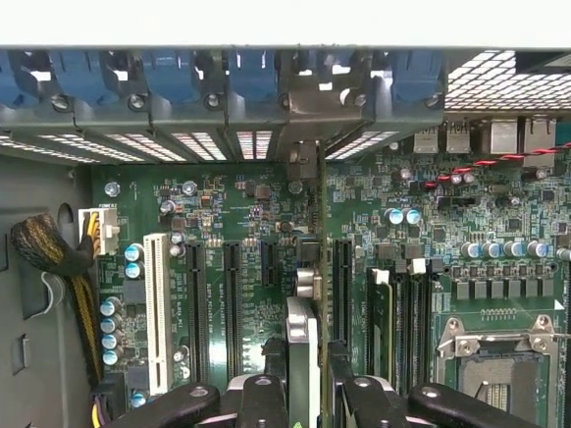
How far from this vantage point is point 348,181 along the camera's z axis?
22.3 centimetres

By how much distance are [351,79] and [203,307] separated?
6.15 inches

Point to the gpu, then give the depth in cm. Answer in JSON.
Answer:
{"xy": [302, 335], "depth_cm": 14.4}

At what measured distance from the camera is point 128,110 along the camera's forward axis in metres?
0.106

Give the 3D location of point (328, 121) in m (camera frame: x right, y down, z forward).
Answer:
(0.012, -0.026, 0.111)

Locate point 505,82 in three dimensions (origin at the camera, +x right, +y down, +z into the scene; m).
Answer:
(0.083, -0.049, 0.146)

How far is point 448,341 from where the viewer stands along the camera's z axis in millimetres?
227

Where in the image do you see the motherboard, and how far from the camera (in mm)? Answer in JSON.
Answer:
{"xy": [254, 214], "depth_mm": 220}

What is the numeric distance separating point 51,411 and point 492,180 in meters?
0.264

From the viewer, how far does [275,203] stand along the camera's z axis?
22.1 centimetres

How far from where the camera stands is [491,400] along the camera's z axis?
9.06 inches

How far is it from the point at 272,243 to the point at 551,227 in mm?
169

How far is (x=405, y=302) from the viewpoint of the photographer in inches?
8.84

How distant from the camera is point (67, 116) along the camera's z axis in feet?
0.345

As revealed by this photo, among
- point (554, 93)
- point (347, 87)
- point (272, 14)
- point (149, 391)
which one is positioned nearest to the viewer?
point (272, 14)

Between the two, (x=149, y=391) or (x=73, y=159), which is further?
(x=149, y=391)

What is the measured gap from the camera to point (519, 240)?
0.230m

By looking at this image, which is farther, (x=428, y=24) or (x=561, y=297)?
(x=561, y=297)

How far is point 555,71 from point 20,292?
20.0 centimetres
